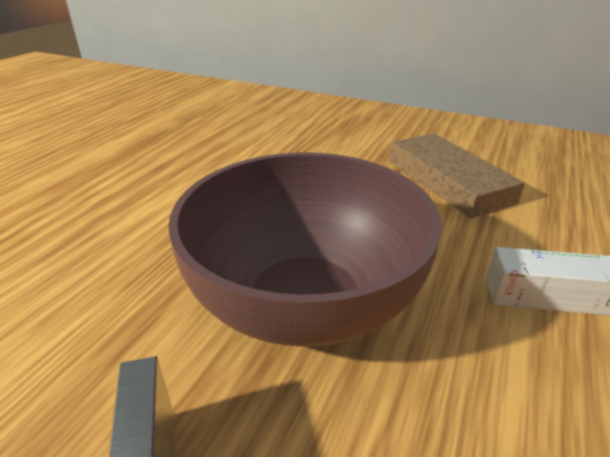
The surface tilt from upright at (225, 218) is 24 deg.
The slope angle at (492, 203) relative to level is 90 deg.
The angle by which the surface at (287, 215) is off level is 53 deg.
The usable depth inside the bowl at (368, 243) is 6.3 cm.
